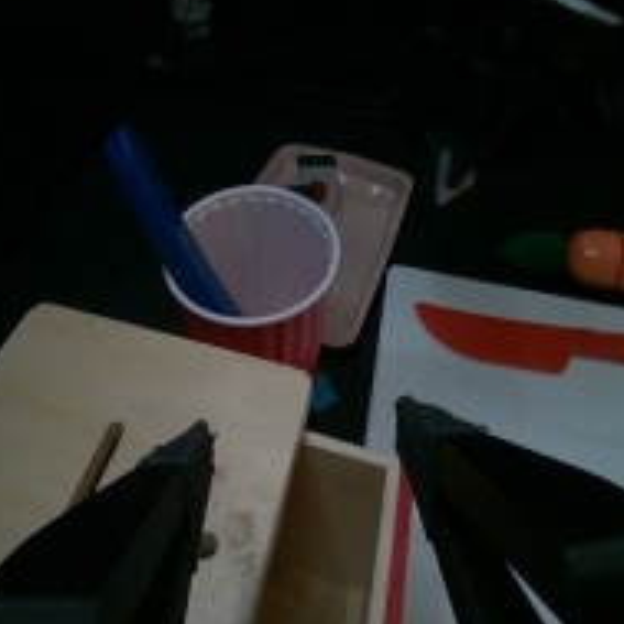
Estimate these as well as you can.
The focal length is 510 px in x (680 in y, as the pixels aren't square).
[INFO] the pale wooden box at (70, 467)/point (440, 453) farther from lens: the pale wooden box at (70, 467)
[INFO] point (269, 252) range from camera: 0.308m
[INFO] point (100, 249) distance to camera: 0.437m
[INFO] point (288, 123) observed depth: 0.581m
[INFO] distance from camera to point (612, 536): 0.075m
